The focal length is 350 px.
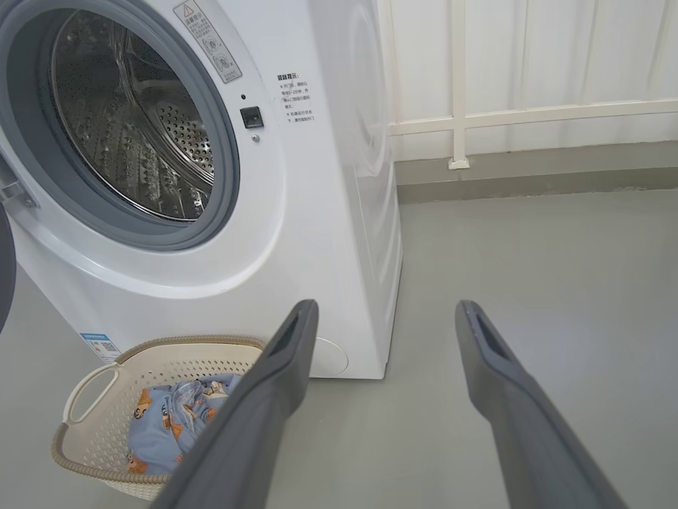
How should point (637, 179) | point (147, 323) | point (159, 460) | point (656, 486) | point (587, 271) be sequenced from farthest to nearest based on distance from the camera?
point (637, 179)
point (587, 271)
point (147, 323)
point (159, 460)
point (656, 486)

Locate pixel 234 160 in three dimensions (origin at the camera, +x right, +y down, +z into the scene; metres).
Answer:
(-0.123, -0.110, 0.428)

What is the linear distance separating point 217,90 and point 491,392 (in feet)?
1.326

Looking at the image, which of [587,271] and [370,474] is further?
[587,271]

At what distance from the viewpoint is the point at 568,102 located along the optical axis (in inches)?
39.45

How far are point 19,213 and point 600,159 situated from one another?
1.394 meters

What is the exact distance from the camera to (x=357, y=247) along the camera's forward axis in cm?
44.3

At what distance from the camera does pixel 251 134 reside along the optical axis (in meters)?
0.403

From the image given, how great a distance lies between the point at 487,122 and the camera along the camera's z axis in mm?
1063

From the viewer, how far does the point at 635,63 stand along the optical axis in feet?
2.935

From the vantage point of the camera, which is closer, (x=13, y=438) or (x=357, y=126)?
(x=357, y=126)

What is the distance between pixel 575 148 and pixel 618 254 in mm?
547

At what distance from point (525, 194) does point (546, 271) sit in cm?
40.4

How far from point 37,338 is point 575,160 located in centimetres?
157.3

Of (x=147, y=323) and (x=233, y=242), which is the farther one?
(x=147, y=323)

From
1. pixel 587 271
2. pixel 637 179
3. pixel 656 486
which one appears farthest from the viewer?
pixel 637 179

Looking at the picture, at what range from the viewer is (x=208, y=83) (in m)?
0.382

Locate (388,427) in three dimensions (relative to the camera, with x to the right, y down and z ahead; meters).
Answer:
(0.075, 0.266, 0.535)

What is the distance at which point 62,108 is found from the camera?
20.04 inches

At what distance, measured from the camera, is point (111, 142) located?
0.573 meters

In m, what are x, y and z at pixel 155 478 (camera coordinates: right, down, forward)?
(-0.206, 0.252, 0.409)

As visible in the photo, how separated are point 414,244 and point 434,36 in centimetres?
61.6

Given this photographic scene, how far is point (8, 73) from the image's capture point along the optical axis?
42.2cm
